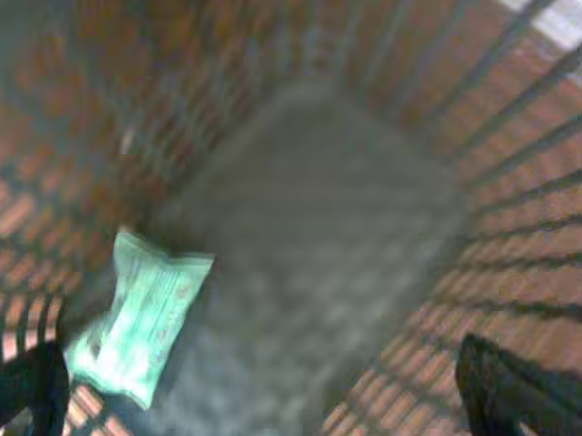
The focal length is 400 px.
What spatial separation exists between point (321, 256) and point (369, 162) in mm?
100

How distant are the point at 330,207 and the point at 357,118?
0.09 meters

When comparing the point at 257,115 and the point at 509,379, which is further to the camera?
the point at 257,115

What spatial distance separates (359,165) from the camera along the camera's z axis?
373 millimetres

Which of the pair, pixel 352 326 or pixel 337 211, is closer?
pixel 352 326

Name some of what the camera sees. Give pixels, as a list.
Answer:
- green packet (142,319)

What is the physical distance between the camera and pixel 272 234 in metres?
0.35

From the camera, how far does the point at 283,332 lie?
12.85 inches

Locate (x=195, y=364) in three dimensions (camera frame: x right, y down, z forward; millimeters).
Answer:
(-77, 118, 315)

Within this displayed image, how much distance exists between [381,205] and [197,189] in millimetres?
165

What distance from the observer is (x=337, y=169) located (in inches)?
14.62

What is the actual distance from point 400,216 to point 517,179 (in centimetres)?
9.7

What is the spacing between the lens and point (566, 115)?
24.9 centimetres

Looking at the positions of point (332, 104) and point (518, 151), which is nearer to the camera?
point (518, 151)

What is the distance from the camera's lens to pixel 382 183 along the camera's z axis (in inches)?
14.52

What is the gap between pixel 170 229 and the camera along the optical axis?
341mm

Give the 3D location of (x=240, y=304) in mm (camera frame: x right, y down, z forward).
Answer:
(-42, 72, 331)

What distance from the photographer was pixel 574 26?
226 millimetres
